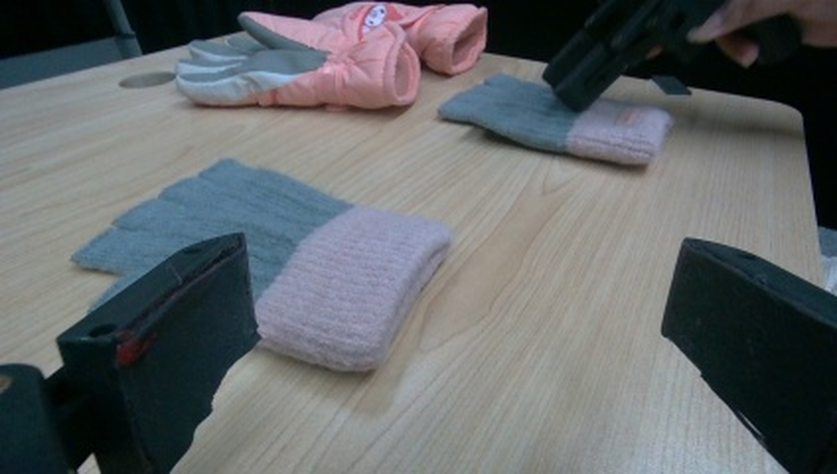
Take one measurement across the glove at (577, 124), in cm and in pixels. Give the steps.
Real size ≈ 15.3 cm
Opposite edges: (454, 97), (662, 143)
Size in pixels = √((662 − 454)² + (143 − 97)²) = 213 px
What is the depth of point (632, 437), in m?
0.131
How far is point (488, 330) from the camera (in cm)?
16.5
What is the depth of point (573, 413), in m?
0.137
